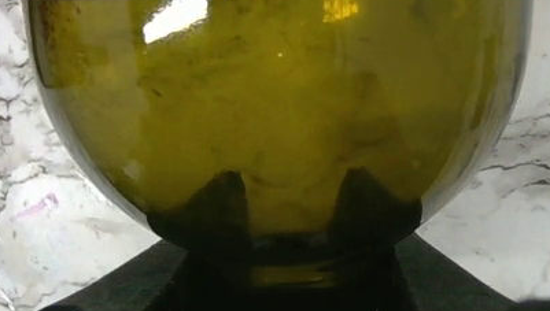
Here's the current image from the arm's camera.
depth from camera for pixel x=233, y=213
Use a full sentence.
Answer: The z-distance from the camera to pixel x=233, y=213 is 9 cm.
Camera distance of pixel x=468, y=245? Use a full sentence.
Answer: Pixel x=468, y=245 lies at roughly 19 cm from the camera.
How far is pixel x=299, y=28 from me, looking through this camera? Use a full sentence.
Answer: Seen from the camera, pixel x=299, y=28 lies at a depth of 8 cm.
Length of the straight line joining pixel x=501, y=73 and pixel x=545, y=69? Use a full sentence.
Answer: The actual distance between pixel x=501, y=73 and pixel x=545, y=69 is close to 8 cm.
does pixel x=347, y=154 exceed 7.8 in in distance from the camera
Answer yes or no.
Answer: no
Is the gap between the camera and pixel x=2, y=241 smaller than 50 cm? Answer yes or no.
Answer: yes
